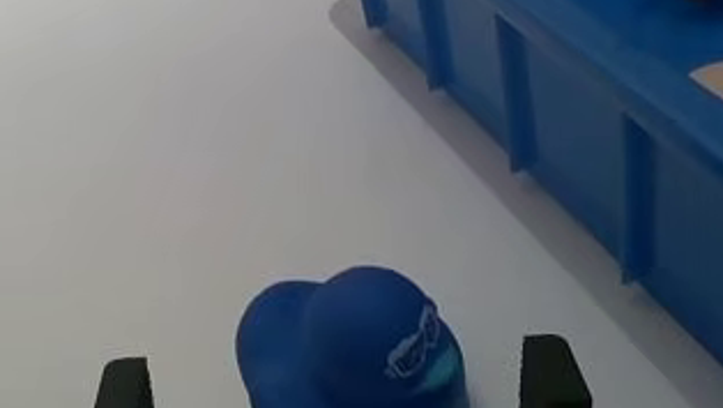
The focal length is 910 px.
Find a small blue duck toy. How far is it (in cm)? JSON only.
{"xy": [346, 360], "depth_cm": 16.0}
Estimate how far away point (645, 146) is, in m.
0.178
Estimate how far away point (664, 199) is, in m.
0.184
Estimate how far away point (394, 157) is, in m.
0.268
